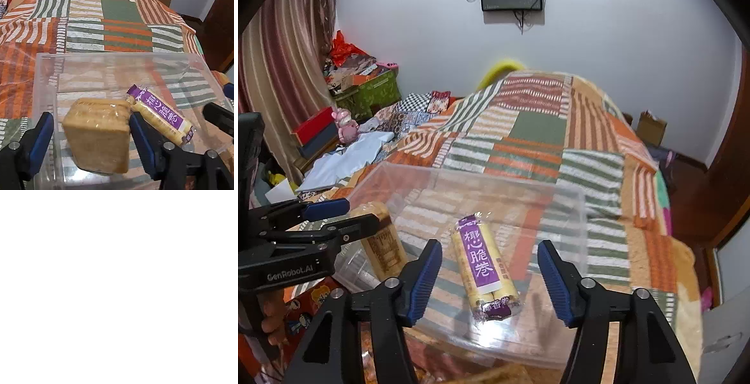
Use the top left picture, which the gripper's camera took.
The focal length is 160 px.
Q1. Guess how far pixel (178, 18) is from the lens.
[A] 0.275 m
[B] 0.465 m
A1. B

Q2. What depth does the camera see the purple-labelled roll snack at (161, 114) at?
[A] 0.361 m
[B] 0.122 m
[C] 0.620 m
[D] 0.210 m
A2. D

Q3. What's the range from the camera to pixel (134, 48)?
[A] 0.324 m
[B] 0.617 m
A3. A

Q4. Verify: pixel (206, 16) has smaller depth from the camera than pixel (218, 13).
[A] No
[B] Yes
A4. A

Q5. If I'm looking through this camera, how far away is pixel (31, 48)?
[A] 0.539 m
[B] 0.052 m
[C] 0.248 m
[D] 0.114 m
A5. C

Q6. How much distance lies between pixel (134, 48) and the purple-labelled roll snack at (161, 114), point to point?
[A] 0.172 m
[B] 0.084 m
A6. A

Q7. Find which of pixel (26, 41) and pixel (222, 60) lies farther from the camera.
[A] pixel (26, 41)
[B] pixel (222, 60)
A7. B

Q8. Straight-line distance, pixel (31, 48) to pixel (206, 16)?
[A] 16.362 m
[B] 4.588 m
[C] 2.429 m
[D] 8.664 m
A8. C

